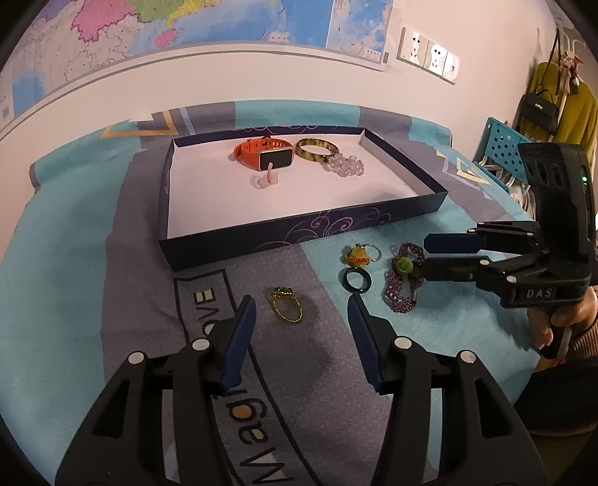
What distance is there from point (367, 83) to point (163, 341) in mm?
533

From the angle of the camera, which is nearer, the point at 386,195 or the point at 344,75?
the point at 386,195

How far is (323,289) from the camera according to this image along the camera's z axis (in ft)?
0.53

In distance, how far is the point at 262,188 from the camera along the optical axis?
23.0 cm

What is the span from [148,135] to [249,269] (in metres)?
0.32

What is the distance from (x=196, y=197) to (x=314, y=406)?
20.3 cm

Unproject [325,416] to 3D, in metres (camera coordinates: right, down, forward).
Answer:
(0.014, 0.097, 0.100)

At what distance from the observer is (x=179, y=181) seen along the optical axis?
0.22m

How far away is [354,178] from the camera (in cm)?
27.2

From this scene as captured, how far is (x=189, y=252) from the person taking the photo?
0.14 metres

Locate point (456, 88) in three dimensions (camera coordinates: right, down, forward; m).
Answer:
(0.464, -0.455, 0.449)

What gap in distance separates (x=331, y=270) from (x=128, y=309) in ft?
0.51

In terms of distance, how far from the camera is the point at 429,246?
0.19 m

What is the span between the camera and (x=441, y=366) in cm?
6.3

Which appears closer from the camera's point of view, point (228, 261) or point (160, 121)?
point (228, 261)

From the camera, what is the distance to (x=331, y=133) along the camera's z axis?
0.33m

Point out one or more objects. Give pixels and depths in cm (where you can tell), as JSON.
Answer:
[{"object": "tray", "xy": [307, 228], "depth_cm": 17.5}, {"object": "watch", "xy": [264, 153], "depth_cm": 23.8}, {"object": "gold ring", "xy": [285, 308]}]

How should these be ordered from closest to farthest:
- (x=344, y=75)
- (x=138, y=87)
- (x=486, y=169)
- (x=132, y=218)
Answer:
(x=132, y=218), (x=138, y=87), (x=344, y=75), (x=486, y=169)
